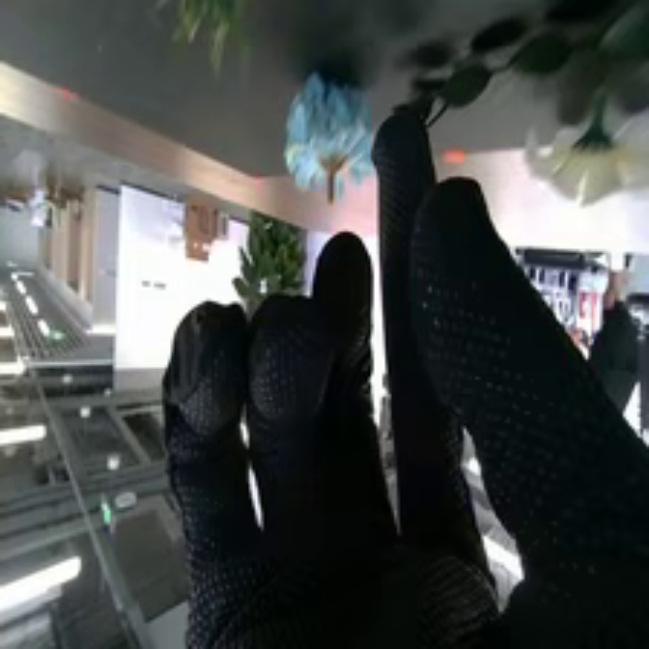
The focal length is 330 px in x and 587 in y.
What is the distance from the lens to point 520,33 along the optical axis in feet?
0.366

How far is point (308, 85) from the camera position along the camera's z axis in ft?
0.494

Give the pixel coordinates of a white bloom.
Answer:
[592,163]

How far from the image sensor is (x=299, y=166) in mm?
153

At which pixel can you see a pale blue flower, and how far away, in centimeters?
(328, 131), 14.6 centimeters

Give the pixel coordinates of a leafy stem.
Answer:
(465,85)

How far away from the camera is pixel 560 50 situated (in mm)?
114

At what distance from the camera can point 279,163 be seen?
0.861 feet
